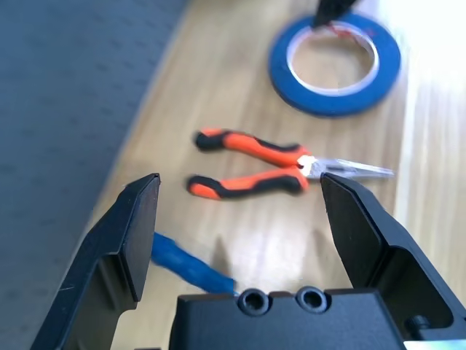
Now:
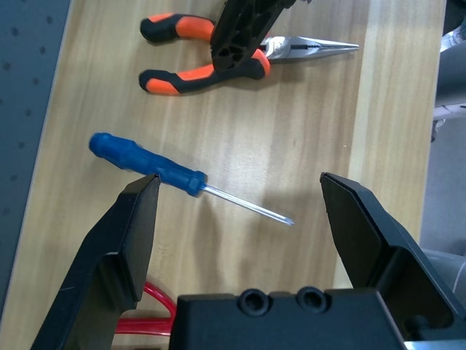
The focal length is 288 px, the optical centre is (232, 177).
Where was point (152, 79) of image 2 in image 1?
[197, 183]
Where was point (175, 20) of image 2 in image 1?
[224, 134]
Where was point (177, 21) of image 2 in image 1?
[225, 135]
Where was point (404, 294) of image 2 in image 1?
on the gripper
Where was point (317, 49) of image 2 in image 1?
[352, 173]
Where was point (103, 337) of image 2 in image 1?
on the gripper
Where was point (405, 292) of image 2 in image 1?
on the gripper
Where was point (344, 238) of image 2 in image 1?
on the gripper
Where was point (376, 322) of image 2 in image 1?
on the gripper
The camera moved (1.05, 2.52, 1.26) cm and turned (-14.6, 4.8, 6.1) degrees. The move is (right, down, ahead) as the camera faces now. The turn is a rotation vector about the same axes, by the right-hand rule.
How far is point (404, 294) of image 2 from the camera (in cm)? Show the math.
Same point in image 1: it moves with the camera, so can't triangulate
Depth by eye ≈ 8.1 cm
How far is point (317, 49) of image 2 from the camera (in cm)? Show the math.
Same point in image 1: (352, 173)
Lens distortion: small
Without the rotation = (352, 173) rotated by (14.6, -4.8, -6.1) degrees = (324, 87)
Disparity in y = 87 - 49 = 38 px
Pixels from centre = 87 - 177 = -90 px
Depth = (focal length × move down - pixels from centre × move ahead) / disparity = (288 × 2.52 - (-90) × 1.26) / 38 = (725.76 - (-113.4)) / 38 = 839.16 / 38 = 22.1 cm
